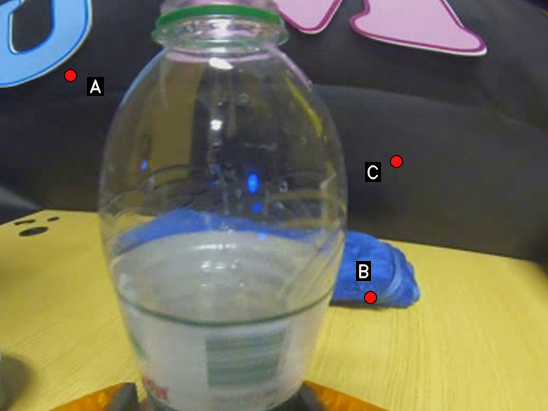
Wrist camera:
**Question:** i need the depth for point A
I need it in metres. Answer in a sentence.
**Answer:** Looking through the camera, point A is about 0.427 m away.

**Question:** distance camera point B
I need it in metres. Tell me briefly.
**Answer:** The scene depth at point B is 0.264 m.

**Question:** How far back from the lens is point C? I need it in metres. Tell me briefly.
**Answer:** Point C lies at roughly 0.424 m from the camera.

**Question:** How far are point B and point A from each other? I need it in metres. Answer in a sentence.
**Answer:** As the crow flies, point B to point A is 0.585 m.

